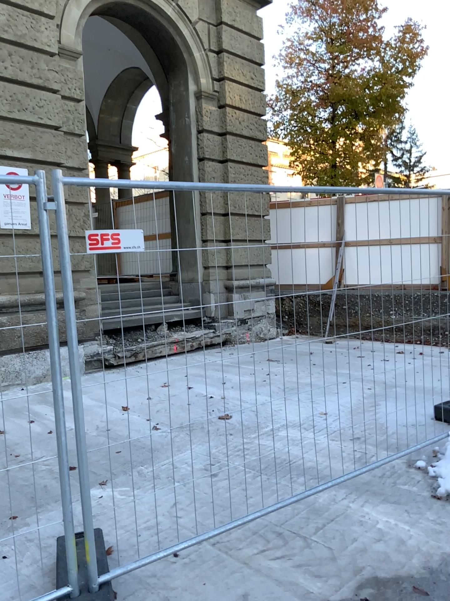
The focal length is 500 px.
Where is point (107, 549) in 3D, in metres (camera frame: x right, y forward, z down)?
(-0.64, 2.72, 1.40)

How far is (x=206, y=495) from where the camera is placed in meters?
3.34

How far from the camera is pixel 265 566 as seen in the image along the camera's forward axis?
8.25 feet

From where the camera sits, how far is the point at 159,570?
98.3 inches

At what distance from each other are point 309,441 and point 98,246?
268cm

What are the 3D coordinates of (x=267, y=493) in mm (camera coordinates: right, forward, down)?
(289, 3324, 1330)

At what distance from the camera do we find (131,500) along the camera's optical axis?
3.29m

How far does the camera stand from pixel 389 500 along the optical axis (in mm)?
3107

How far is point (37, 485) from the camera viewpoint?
3.63 meters

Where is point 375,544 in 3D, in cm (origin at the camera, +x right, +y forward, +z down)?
(81, 265, 134)

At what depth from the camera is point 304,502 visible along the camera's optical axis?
3.14 m

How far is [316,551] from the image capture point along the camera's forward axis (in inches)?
103

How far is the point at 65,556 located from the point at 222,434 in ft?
7.37

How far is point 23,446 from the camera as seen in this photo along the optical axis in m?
4.38
